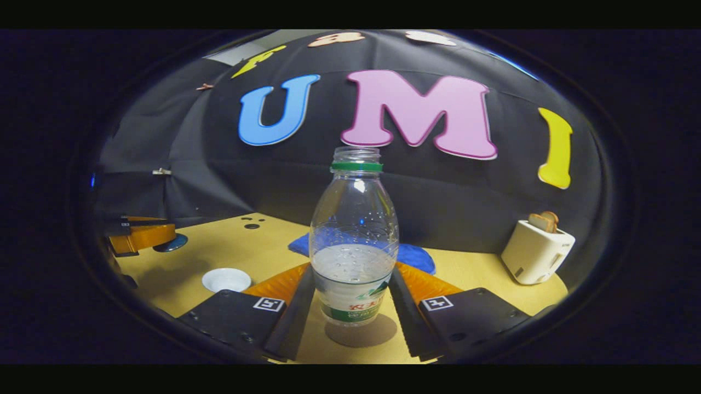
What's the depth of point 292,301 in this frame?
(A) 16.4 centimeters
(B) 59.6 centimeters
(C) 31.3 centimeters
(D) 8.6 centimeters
D
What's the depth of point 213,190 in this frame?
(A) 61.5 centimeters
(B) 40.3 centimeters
A
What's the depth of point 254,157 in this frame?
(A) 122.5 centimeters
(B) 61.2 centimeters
B
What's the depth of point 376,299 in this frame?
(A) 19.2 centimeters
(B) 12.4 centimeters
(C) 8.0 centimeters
B
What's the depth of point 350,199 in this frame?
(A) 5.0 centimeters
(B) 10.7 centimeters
B
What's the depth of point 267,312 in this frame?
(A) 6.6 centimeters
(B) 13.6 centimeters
A
